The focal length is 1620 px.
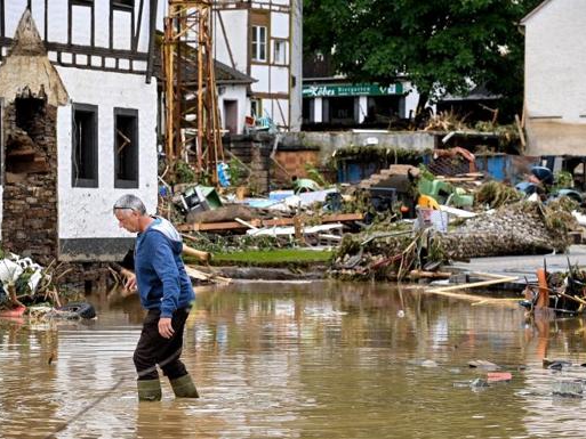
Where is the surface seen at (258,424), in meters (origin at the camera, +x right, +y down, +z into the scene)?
(-0.25, 1.48, 11.63)

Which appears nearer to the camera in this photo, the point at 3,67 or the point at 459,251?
the point at 3,67

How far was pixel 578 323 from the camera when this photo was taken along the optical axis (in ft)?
67.2

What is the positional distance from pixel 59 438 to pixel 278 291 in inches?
630

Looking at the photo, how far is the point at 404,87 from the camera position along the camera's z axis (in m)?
75.2

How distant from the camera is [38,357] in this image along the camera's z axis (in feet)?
53.2

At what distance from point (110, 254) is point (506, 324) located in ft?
35.3

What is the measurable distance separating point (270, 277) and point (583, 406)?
58.1ft

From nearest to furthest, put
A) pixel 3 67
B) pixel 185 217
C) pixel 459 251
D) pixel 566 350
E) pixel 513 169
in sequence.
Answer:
pixel 566 350
pixel 3 67
pixel 459 251
pixel 185 217
pixel 513 169

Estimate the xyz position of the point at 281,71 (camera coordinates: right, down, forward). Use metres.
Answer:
(-0.47, -6.13, 66.81)

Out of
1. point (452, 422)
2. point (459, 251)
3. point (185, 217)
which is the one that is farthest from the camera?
point (185, 217)

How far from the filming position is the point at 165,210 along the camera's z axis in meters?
34.6

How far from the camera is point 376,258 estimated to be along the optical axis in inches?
1155

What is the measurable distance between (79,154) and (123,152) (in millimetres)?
1470

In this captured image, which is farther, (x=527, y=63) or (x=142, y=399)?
(x=527, y=63)

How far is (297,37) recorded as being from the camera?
6694cm

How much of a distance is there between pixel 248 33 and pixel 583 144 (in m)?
18.3

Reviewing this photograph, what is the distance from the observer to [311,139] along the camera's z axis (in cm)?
5300

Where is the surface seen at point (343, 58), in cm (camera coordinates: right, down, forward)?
(203, -650, 6525)

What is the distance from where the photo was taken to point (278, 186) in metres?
51.3

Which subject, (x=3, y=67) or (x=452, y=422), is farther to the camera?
(x=3, y=67)

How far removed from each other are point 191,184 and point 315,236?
16.5 feet

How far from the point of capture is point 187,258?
31019 mm
